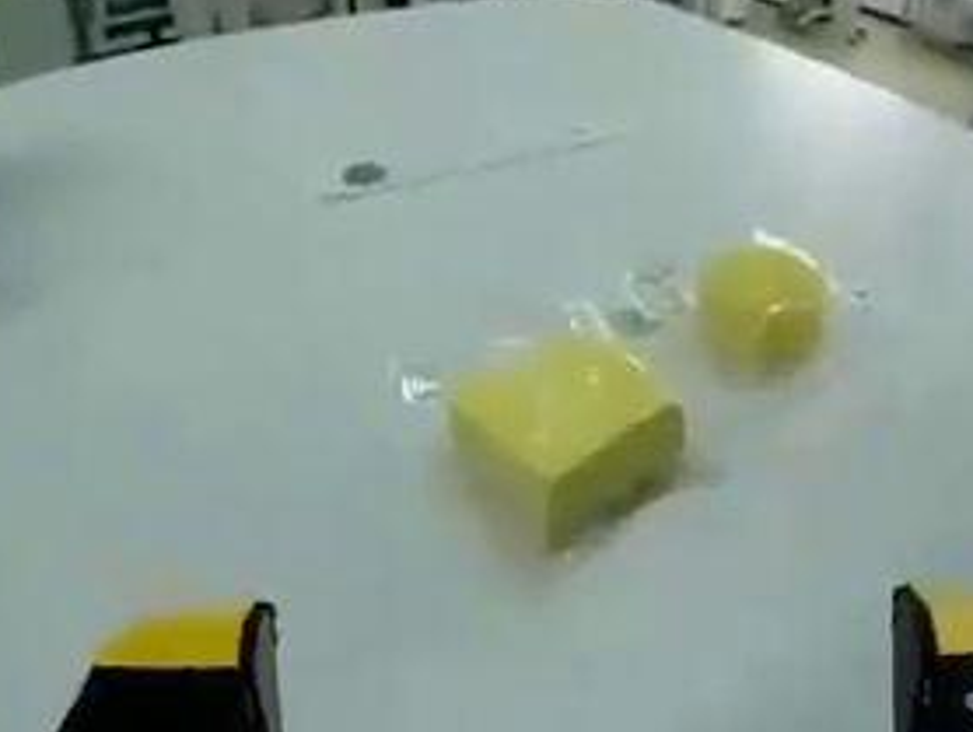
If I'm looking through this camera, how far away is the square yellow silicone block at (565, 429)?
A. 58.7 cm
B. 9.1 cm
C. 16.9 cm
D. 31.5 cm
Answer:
D.
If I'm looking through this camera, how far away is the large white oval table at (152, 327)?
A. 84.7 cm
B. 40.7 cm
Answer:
B.
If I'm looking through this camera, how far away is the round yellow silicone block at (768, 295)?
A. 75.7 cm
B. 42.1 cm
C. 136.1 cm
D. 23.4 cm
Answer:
B.
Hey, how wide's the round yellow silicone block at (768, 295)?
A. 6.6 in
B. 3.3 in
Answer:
B.
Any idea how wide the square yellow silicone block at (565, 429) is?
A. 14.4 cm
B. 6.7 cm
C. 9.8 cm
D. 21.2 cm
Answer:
C.
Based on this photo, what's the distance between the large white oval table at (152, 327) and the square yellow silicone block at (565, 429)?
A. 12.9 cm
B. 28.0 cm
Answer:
B.
